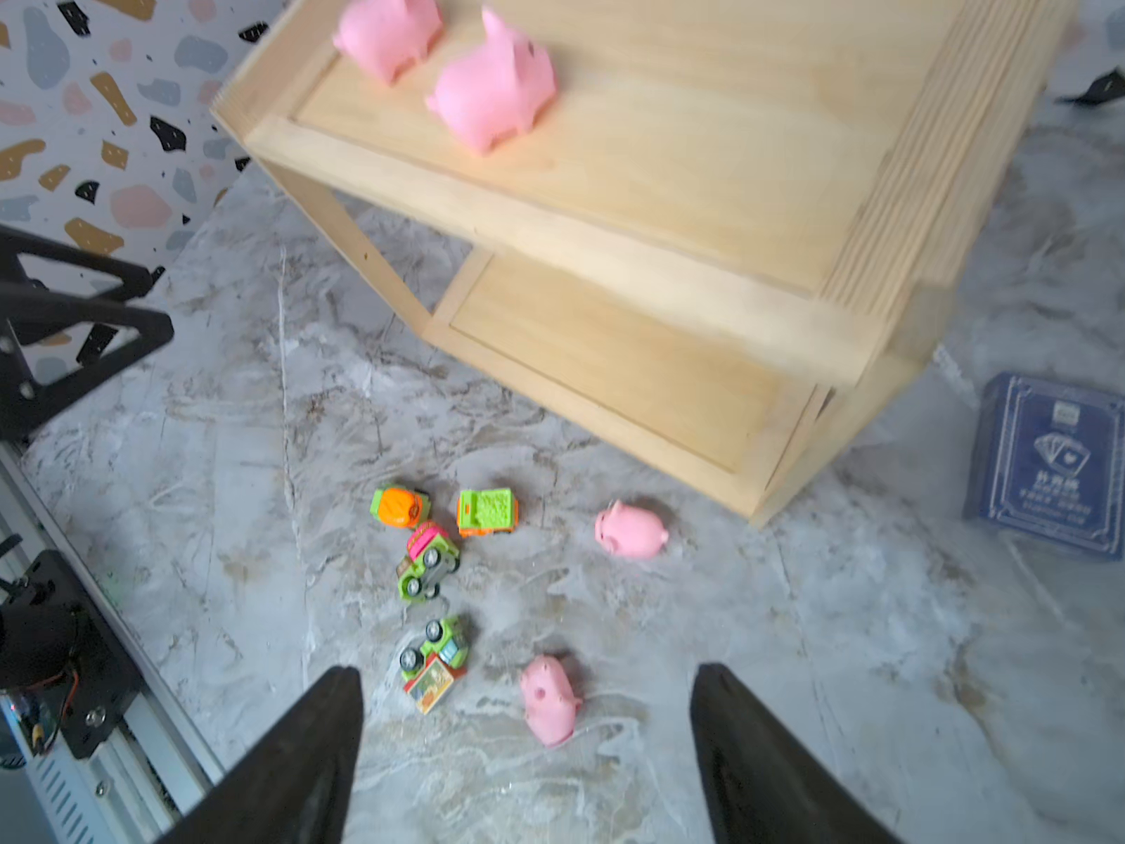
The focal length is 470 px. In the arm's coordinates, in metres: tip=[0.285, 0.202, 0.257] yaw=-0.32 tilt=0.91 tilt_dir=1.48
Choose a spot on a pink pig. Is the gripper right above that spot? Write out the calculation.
Pink pig: at (493, 89)
Spot straight below the gripper: (638, 657)
Gap right in the image ≈ -0.014 m
Gap up in the image ≈ 0.179 m
Image right, in the arm's axes = (cos(yaw), sin(yaw)) = (cos(-0.32), sin(-0.32)) = (0.949, -0.315)
Image up, in the arm's axes = (-sin(yaw), cos(yaw)) = (0.315, 0.949)
Move = gap right * image right + gap up * image up = -0.014 * (0.949, -0.315) + 0.179 * (0.315, 0.949) = (0.043, 0.174) m
New position = tip + move = (0.285, 0.202) + (0.043, 0.174) = (0.328, 0.376) m
Length of the move = sqrt(0.043^2 + 0.174^2) = 0.179 m
Lined up (within 0.02 m)? 0.179 >= 0.02, so no
